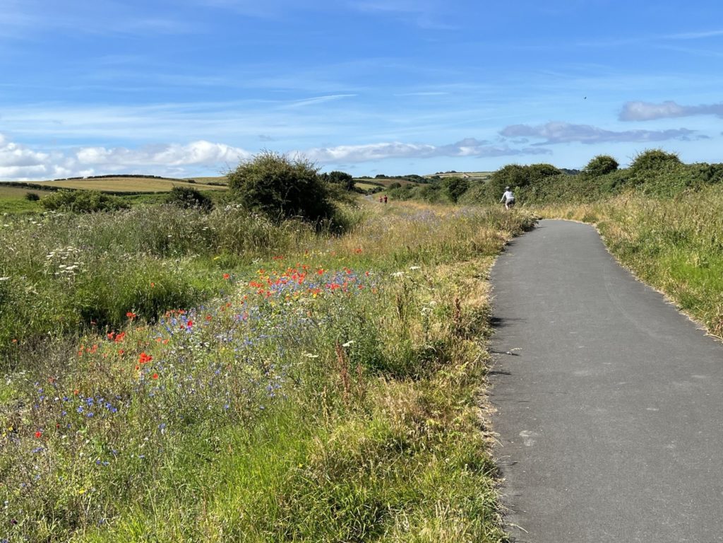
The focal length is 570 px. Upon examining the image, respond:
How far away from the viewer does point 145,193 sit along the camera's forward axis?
60.8 metres

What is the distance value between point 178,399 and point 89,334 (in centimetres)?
470

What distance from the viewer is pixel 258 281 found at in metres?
11.7

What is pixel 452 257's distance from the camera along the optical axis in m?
13.7

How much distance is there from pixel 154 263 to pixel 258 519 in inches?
363

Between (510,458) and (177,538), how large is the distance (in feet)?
7.71

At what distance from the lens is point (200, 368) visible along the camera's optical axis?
19.4ft

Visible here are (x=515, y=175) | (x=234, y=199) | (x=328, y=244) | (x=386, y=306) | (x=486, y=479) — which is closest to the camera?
(x=486, y=479)

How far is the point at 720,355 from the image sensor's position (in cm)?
621

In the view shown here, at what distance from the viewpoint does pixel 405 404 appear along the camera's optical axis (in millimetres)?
4566

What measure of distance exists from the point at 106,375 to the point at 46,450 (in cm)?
151

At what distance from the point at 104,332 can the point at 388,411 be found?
6456 mm

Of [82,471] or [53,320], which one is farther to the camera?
[53,320]

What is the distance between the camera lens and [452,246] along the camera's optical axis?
14.2 meters

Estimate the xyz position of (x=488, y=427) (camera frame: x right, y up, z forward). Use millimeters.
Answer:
(1046, -1278, 4699)

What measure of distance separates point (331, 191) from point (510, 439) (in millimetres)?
16783

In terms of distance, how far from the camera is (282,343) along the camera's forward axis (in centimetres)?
629

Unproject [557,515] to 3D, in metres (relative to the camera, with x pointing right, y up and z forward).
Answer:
(1.19, -1.49, 3.49)

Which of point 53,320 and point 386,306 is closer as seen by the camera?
point 386,306

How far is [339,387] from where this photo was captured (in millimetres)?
4918

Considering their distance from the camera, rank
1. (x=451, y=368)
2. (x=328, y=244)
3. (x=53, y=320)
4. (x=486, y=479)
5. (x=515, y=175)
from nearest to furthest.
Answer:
(x=486, y=479)
(x=451, y=368)
(x=53, y=320)
(x=328, y=244)
(x=515, y=175)

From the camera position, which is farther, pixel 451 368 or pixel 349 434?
pixel 451 368

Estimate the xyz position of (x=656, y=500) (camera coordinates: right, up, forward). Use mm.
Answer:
(1850, -1430, 3582)
